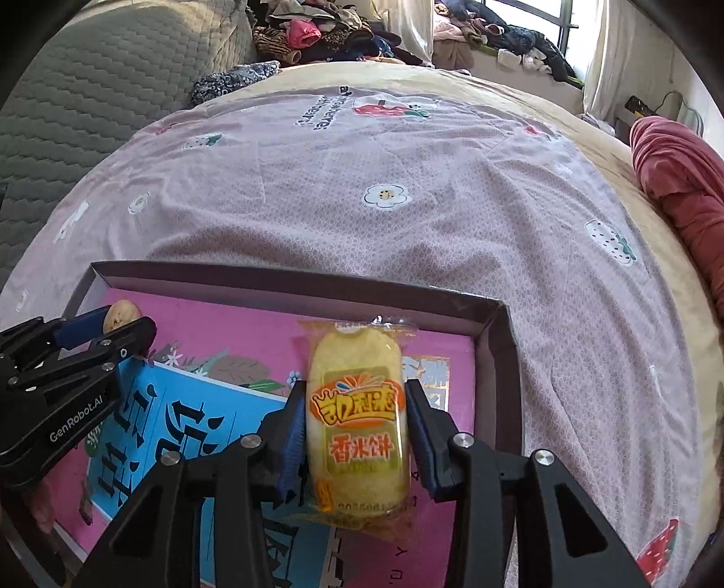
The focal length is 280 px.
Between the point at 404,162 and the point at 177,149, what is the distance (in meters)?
0.339

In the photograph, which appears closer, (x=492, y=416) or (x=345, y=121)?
(x=492, y=416)

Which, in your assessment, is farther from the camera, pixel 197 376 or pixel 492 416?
pixel 197 376

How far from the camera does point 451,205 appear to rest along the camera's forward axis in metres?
0.192

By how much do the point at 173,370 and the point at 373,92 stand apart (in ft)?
1.790

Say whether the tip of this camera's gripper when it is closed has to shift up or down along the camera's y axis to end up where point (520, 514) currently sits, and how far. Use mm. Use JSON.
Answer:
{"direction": "down", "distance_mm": 19}

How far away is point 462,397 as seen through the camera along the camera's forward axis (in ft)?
0.414

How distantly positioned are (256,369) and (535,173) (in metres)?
0.332

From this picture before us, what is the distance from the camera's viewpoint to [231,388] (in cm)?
13.2

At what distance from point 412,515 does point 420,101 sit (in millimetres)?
557

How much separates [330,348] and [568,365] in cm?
14.0

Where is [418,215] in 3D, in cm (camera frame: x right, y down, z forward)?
(4.2, -7.1, 18.6)

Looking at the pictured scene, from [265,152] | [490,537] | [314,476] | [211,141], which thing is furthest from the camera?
[211,141]

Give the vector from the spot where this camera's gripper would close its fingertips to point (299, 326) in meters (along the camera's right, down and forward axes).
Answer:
(-0.034, -0.031, 0.020)

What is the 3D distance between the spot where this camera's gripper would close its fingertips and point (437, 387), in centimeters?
3.7

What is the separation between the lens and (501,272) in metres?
0.161

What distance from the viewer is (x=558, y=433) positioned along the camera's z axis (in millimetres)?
111

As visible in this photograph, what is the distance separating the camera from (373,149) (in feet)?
0.795

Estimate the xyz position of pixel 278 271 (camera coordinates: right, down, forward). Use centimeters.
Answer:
(-4.2, -2.3, 13.7)

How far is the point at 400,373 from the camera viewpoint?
107 millimetres

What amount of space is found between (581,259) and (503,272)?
0.093 meters

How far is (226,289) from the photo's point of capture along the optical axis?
150mm

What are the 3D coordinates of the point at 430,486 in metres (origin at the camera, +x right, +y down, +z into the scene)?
(0.019, 0.046, 0.064)

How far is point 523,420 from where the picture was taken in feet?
0.305

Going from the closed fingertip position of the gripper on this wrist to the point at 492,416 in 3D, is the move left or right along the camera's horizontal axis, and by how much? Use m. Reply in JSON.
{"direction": "right", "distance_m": 0.061}

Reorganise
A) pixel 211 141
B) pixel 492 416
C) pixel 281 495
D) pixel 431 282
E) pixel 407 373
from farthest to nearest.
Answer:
1. pixel 211 141
2. pixel 431 282
3. pixel 407 373
4. pixel 492 416
5. pixel 281 495

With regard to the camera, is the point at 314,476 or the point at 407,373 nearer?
the point at 314,476
